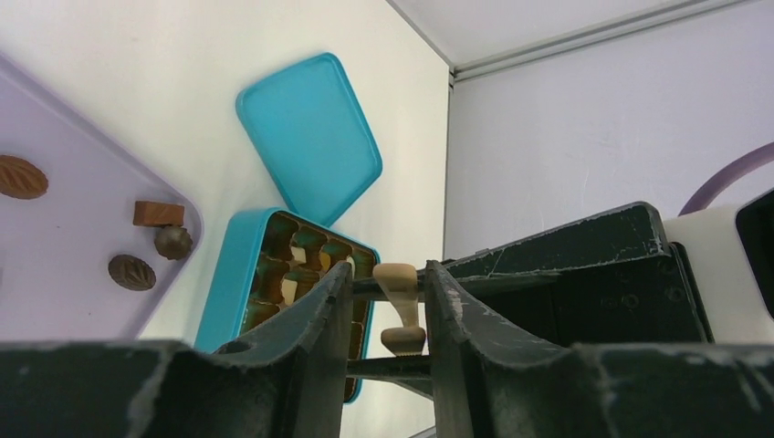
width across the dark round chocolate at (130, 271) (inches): 1
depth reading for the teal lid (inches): 19
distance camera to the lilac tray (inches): 11
